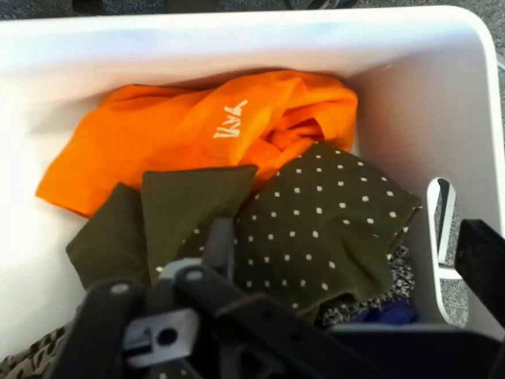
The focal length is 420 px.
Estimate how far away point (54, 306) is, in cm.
31.9
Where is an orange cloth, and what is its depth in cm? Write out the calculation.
Pixel: (169, 132)
Opposite edges: (52, 161), (357, 104)
Size in pixels = √((357 - 52)² + (161 - 104)²) = 310 px
True size ≈ 22.2 cm
Distance from the camera = focal length · true size / size in pixels = 420 · 22.2 / 310 = 30.1 cm
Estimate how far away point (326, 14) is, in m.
0.207
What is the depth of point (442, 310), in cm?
28.8
